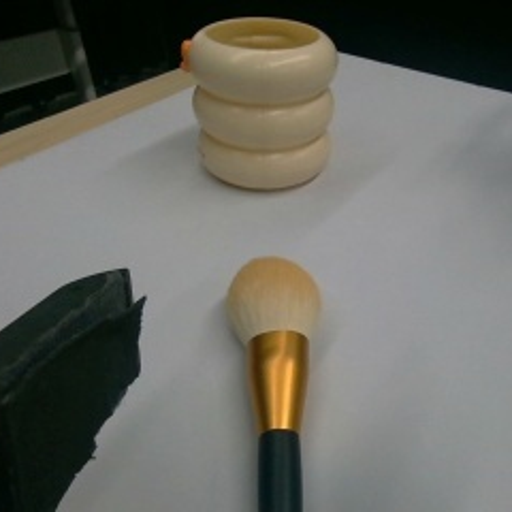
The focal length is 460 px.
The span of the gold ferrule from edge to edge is 2.4 cm.
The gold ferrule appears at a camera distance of 21.0 cm.
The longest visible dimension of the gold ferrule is 4.3 cm.
